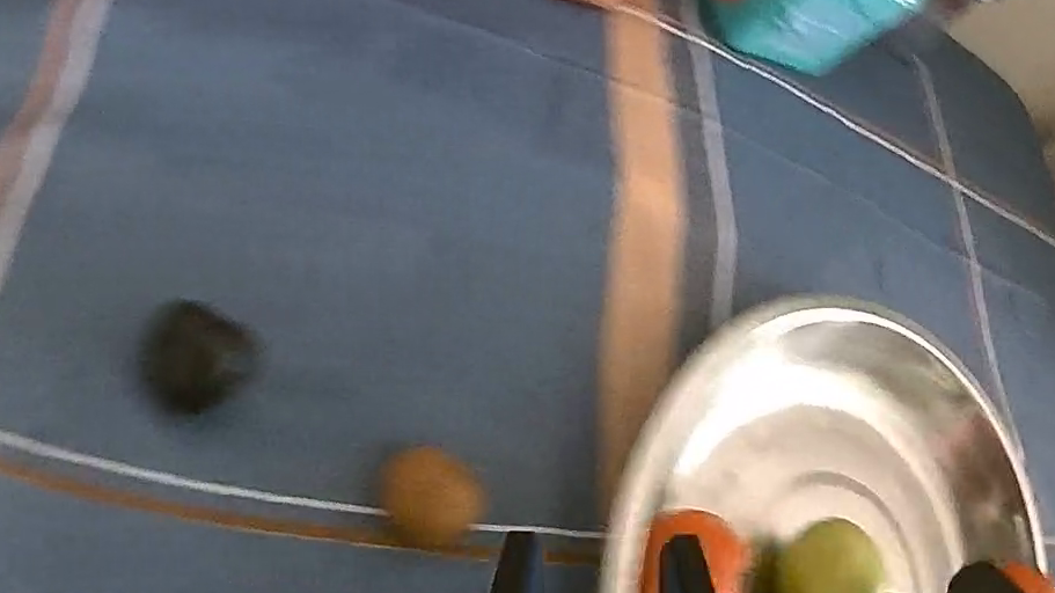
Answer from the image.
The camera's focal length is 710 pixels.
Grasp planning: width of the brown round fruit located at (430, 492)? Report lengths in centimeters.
Somewhere near 2.5 cm.

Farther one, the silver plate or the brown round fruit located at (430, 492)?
The silver plate is farther.

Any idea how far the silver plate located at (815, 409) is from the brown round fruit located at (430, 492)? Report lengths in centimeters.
Just about 16.3 cm.

